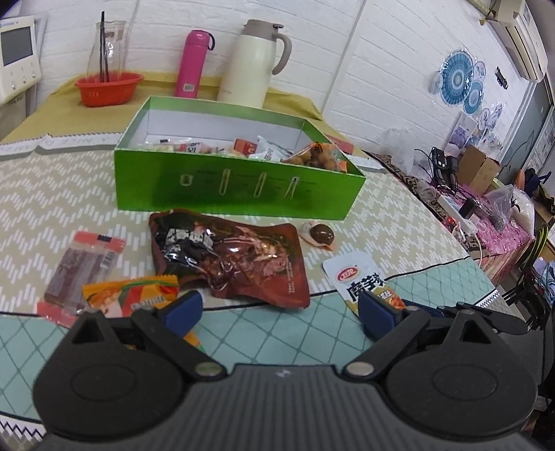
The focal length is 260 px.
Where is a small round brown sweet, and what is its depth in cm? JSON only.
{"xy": [321, 232], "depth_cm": 28.7}
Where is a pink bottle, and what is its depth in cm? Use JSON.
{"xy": [197, 43], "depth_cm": 49.6}
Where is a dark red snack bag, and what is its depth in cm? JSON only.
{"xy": [239, 259], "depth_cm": 22.2}
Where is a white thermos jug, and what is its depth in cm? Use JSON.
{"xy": [245, 82], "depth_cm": 58.5}
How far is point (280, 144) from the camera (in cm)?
46.1
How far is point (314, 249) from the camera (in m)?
0.278
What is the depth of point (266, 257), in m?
0.231
